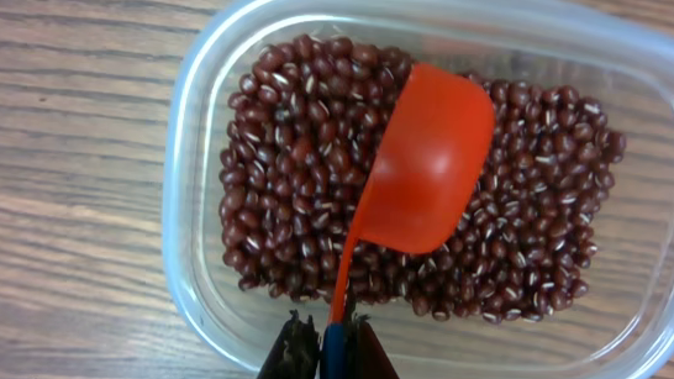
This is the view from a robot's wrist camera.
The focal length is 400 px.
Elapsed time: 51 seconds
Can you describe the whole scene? A clear container holding many small, dark reddish-brown beans sits on a surface with a wood-grain look. An orange-red scoop is over the beans, with its handle reaching down to dark gripper fingers at the bottom edge of the picture.
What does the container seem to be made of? It seems to be made of clear plastic.
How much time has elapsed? 51 seconds
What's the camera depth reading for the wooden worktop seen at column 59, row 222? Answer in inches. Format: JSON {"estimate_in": 7.2}
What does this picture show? It shows a gripper with an orange-red scoop over a clear container of dark reddish-brown beans.
